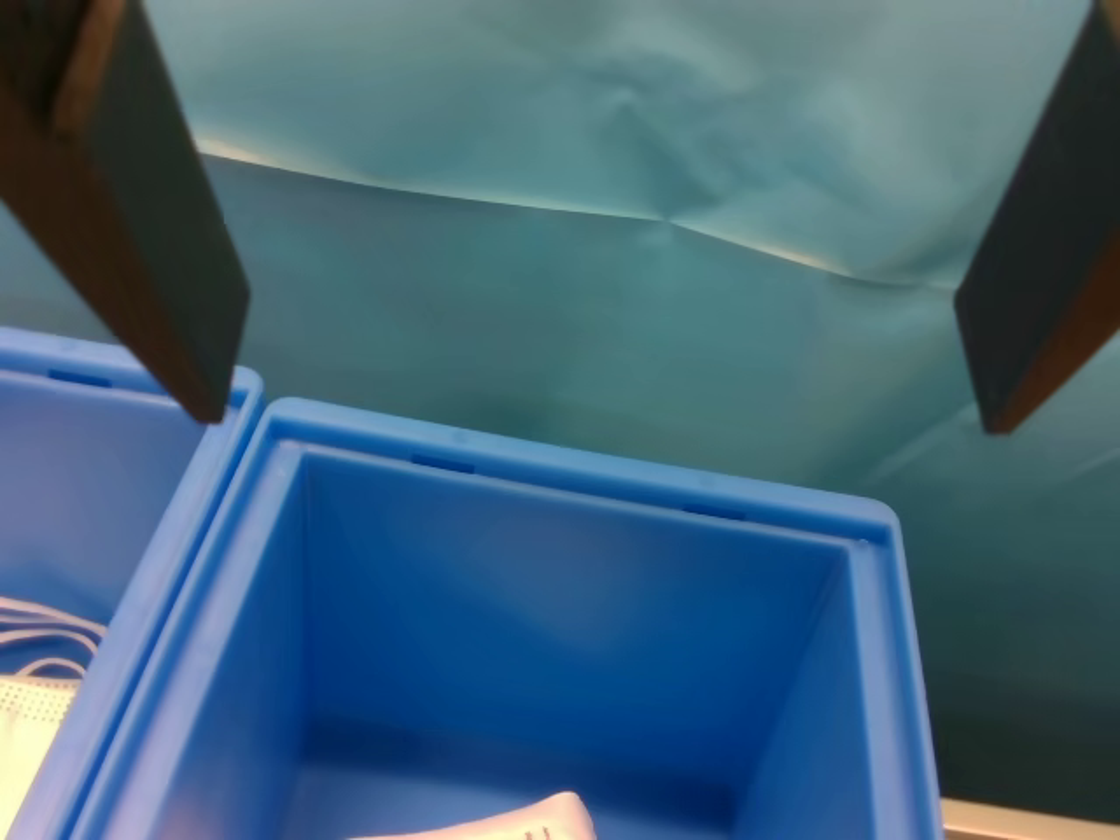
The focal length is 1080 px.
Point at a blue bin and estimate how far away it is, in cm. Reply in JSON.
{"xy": [433, 625], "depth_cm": 29.6}
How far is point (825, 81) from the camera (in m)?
0.342
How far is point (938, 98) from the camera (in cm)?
34.5
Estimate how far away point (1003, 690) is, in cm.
54.2
